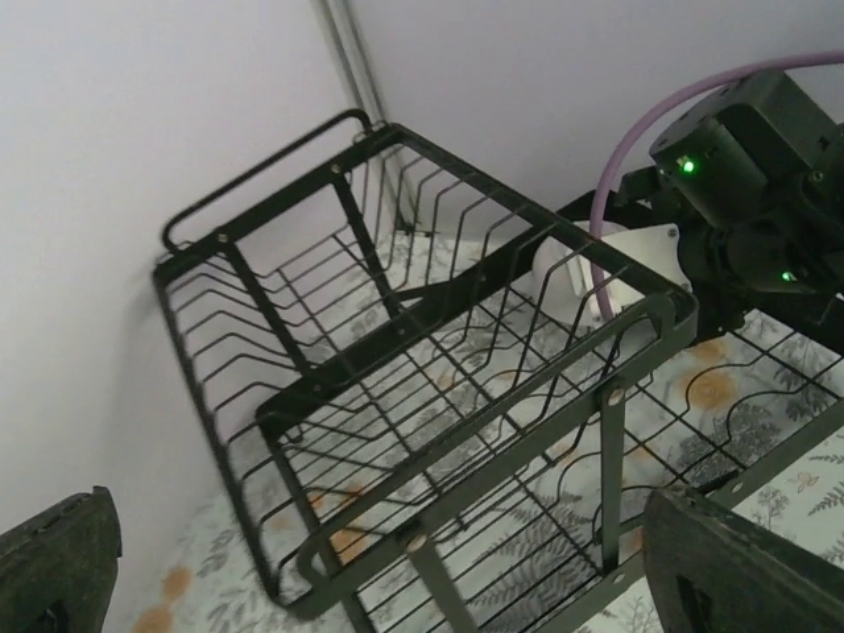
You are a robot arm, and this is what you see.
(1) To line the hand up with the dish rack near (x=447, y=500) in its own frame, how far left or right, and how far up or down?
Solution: 2.8 cm to the right, 8.3 cm down
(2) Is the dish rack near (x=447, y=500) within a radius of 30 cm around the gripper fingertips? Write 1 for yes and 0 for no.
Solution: 1
